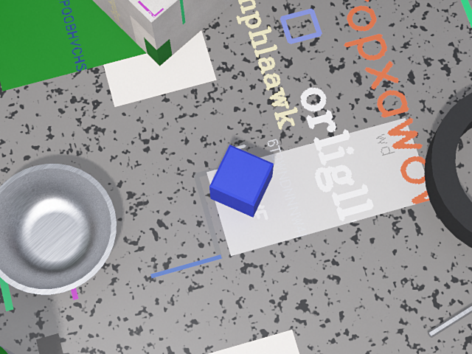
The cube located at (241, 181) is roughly 3.0 cm across.
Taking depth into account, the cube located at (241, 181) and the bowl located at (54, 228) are 11.7 cm apart.
